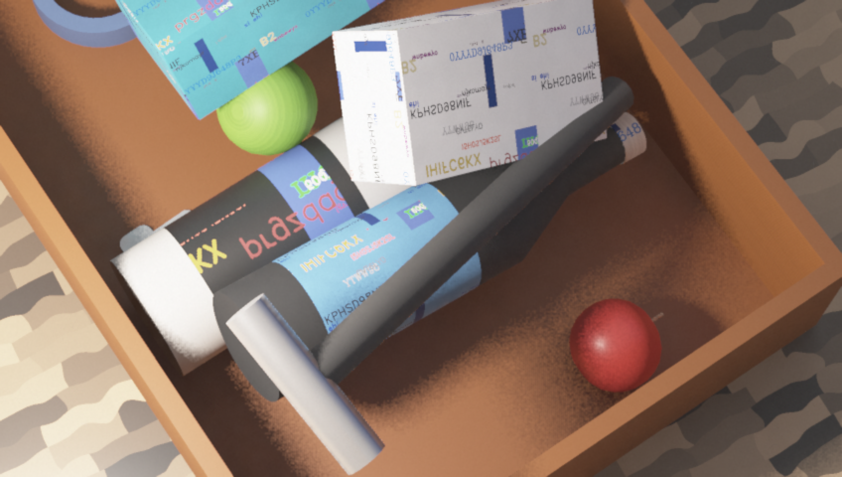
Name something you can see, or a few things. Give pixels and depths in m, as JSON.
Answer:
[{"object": "box", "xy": [464, 86], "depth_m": 1.276}]

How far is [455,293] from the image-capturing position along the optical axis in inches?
51.87

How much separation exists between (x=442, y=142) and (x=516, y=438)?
228mm

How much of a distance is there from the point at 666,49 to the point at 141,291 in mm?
367

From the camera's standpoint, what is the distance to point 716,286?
1423 millimetres

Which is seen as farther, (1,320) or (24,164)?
(1,320)

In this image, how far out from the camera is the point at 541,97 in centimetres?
131.5

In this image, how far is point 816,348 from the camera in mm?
1413

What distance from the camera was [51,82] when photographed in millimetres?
1464

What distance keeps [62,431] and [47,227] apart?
0.513 feet

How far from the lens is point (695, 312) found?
4.648ft

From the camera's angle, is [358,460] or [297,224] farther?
[297,224]

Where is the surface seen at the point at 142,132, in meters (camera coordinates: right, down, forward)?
(-0.192, -0.073, 1.453)

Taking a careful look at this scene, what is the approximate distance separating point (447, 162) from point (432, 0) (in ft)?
0.818

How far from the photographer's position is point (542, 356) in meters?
1.405

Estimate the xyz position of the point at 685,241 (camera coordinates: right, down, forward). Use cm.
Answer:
(17.9, 0.2, 143.3)

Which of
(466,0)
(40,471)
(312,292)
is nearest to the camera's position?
(312,292)

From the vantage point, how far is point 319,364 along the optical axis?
118.4cm
